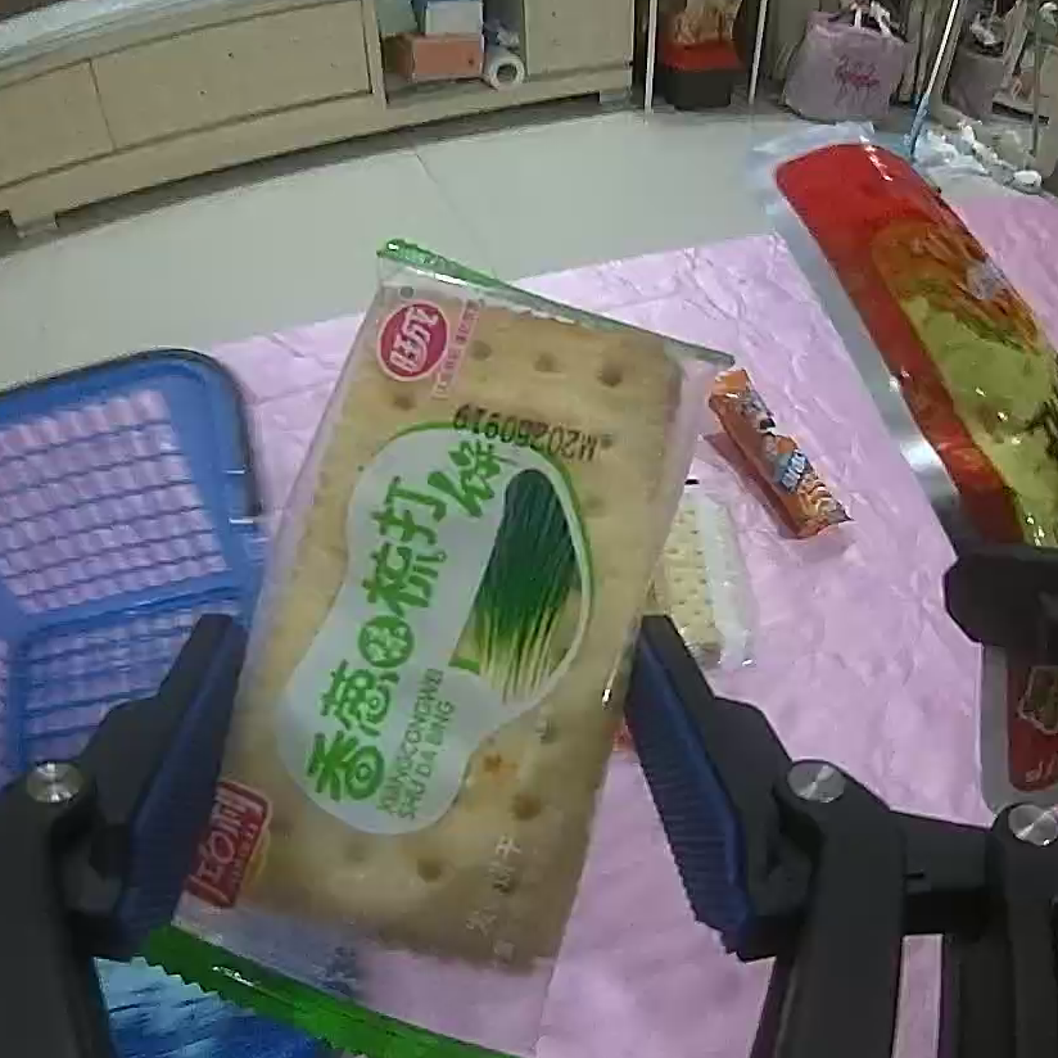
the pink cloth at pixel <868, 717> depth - 29.1 centimeters
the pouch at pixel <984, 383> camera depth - 11.4 centimeters
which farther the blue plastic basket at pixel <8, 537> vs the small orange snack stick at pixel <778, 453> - The small orange snack stick
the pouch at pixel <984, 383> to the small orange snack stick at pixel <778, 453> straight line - 26.7 centimeters
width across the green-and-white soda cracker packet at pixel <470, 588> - 5.5 centimeters
